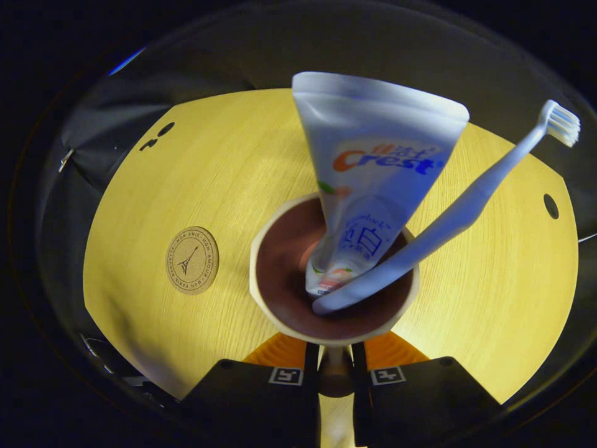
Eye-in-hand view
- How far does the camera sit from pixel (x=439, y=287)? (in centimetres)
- around 15.3cm
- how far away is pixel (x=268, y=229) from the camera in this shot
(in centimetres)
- around 10.4cm
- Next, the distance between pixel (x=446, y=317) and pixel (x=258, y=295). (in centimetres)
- around 18.6cm
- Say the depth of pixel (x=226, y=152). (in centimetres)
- around 26.6cm
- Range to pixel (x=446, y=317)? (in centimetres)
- around 14.0cm
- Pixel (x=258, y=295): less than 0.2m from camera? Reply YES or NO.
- YES
